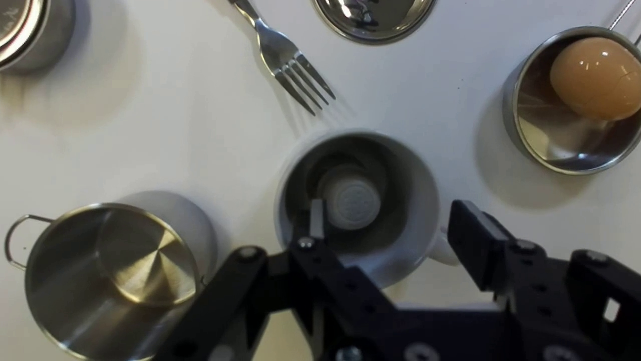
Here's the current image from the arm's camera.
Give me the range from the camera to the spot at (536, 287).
~3.8 inches
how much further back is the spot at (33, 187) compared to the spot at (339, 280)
~6.6 inches
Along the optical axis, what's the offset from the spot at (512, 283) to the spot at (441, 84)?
~6.4 inches
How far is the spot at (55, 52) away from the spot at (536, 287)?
~11.9 inches
